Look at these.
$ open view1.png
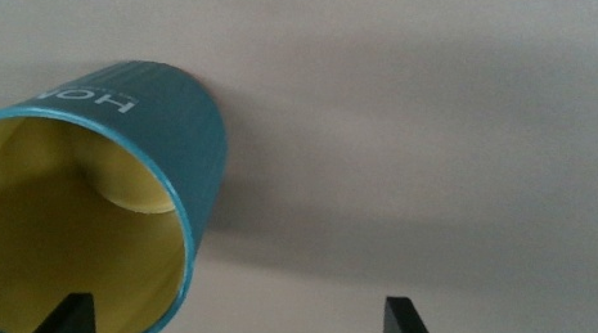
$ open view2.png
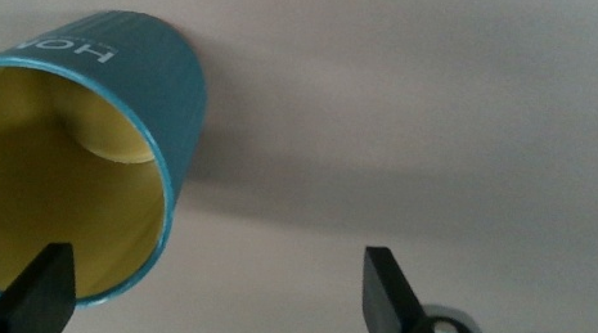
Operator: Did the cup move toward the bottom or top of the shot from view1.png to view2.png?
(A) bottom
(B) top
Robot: B
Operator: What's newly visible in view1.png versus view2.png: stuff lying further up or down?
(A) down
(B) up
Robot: B
